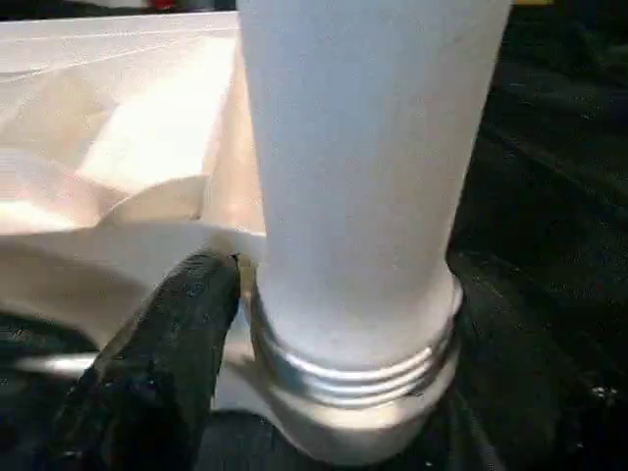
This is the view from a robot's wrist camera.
Point (x=348, y=392) farther than point (x=141, y=412) by? approximately 0.022 m
Is the threaded collar at (x=353, y=389) or is point (x=616, y=297) the farther one from the camera? point (x=616, y=297)
From point (x=141, y=412), how far is the threaded collar at (x=353, y=389)? approximately 0.042 m
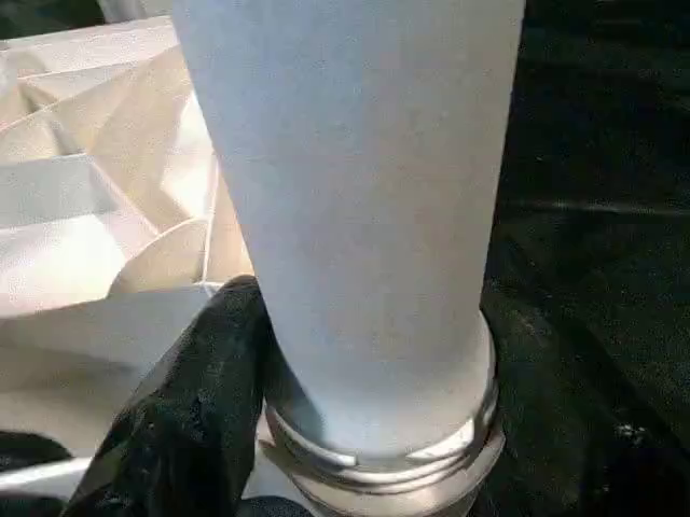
Point (x=394, y=424) farther than the leg at (x=357, y=193) by? approximately 0.025 m
From the leg at (x=357, y=193), how far is point (x=323, y=392)? approximately 0.039 m
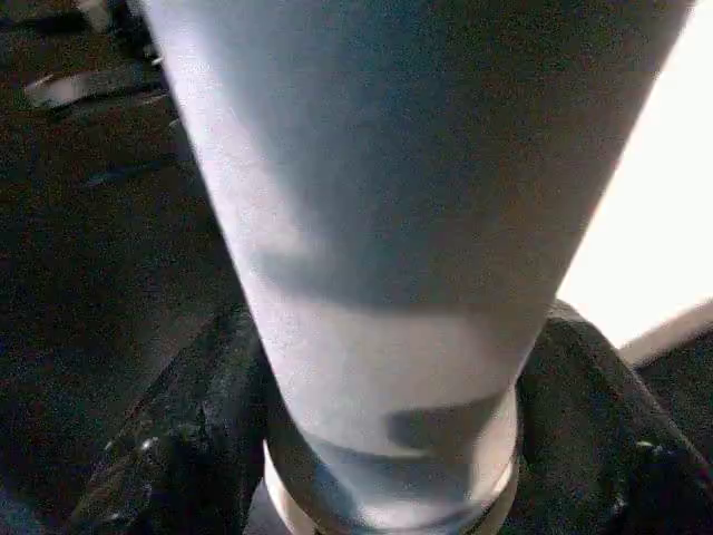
Point (x=193, y=312) farther than point (x=562, y=16) by? approximately 0.148 m
From point (x=562, y=16), how far is point (x=582, y=28)? approximately 0.002 m
